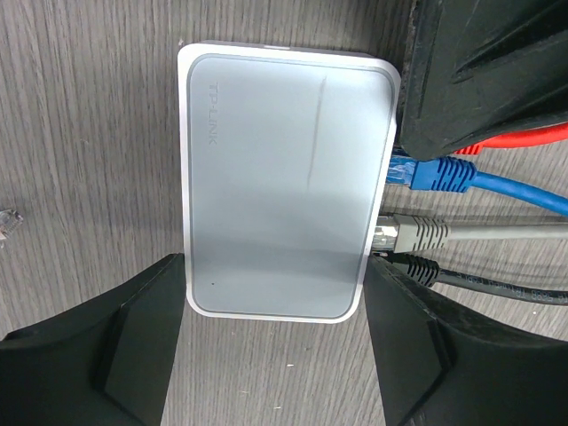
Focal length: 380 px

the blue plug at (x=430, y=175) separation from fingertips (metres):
0.067
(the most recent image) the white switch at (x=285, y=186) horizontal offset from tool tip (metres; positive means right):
0.005
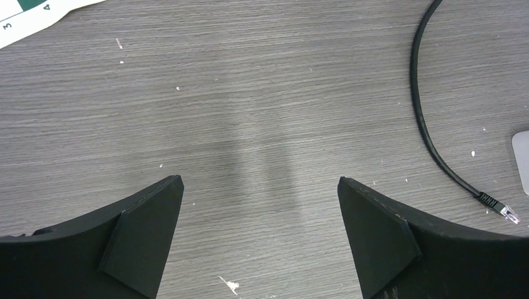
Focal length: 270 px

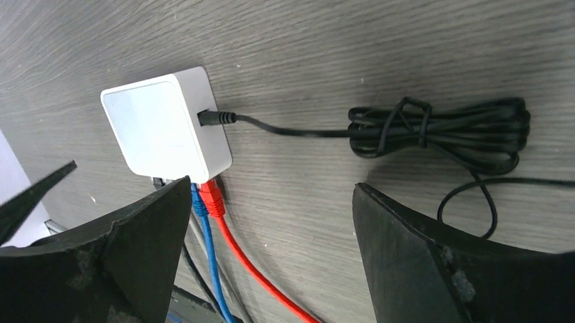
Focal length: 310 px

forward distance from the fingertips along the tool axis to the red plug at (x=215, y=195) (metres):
0.031
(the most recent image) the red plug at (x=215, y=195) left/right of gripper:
left
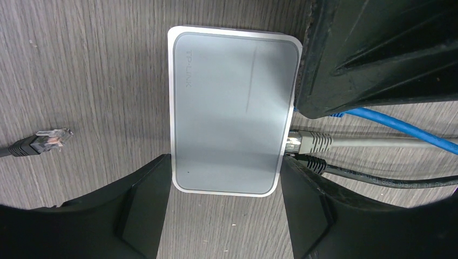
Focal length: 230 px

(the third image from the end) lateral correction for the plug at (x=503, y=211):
right
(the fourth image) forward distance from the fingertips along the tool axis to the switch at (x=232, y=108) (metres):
0.011
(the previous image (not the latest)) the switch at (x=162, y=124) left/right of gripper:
left
